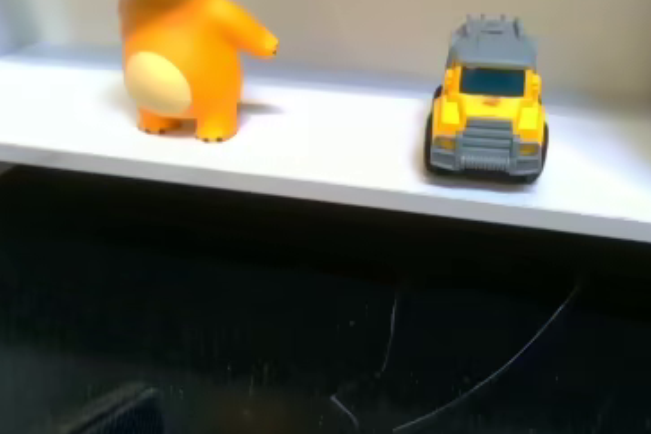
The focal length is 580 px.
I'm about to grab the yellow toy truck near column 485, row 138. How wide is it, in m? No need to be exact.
0.05 metres.
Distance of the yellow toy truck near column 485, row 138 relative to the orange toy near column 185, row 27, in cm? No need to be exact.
17 centimetres.
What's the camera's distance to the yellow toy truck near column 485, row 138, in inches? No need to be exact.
11 inches.
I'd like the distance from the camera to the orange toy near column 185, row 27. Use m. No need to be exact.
0.31 metres.
